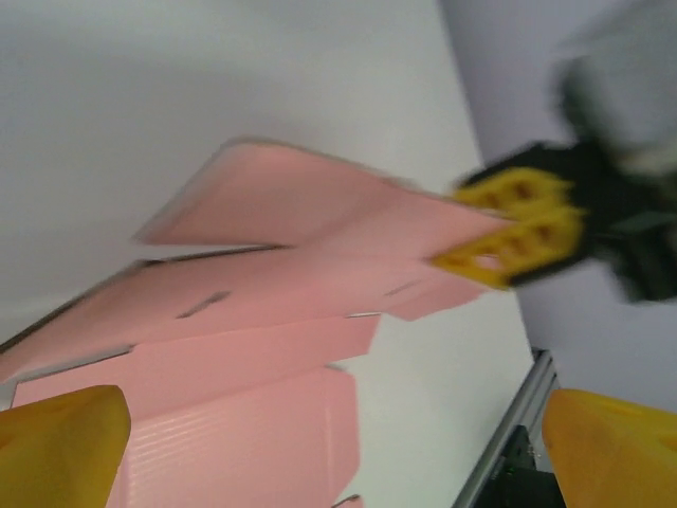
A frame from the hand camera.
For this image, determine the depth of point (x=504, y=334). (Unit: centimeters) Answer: I'd estimate 56.5 centimeters.
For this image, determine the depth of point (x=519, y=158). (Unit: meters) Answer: 0.175 meters.
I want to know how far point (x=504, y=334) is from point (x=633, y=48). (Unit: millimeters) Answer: Close to 511 millimeters.
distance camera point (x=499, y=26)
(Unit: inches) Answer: 25.3 inches from the camera.
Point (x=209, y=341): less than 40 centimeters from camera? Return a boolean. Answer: true
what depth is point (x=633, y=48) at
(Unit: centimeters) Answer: 10.6 centimeters.
